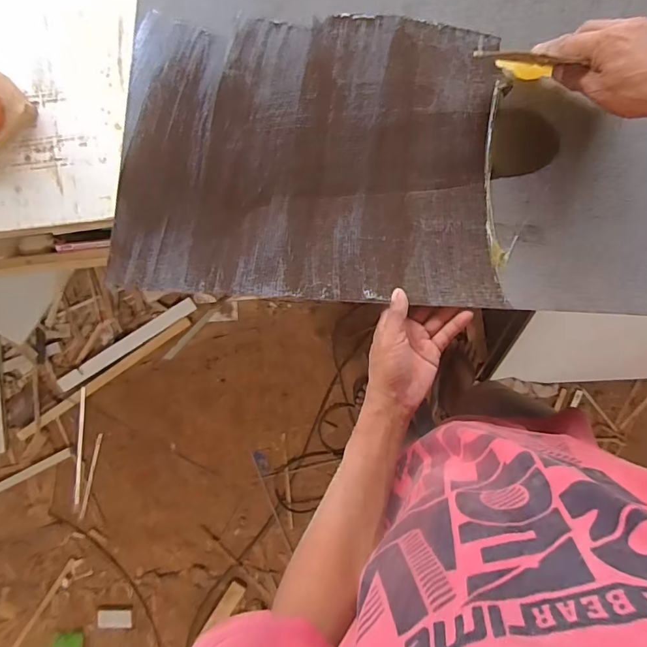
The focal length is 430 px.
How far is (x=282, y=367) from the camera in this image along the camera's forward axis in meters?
1.323

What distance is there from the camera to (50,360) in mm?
1392

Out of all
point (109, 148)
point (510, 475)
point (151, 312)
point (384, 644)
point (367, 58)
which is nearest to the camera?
point (384, 644)

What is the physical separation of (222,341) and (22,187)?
0.802m

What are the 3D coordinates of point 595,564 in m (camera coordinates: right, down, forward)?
(0.143, 0.126, 0.221)

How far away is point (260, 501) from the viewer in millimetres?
1346

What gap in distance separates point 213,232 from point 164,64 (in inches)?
8.05

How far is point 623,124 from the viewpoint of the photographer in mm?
428

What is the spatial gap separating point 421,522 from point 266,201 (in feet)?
1.161

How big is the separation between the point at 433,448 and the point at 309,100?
398mm

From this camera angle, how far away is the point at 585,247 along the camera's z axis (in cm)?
42.5

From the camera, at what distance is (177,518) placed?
4.533 ft

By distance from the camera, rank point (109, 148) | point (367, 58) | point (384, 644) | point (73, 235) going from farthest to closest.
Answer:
point (73, 235) > point (109, 148) > point (367, 58) > point (384, 644)

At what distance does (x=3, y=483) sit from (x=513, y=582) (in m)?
1.635

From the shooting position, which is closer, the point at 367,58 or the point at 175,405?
the point at 367,58

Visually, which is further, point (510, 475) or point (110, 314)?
point (110, 314)

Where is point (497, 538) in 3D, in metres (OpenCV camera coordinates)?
(0.111, 0.135, 0.270)

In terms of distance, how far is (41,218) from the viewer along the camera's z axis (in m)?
0.571

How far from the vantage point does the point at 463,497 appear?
0.324 m

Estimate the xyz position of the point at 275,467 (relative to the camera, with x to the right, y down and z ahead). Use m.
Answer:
(-0.139, 0.431, 1.342)

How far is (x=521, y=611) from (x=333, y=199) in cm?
39.0

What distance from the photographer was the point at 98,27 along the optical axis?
553mm

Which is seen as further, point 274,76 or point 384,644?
point 274,76
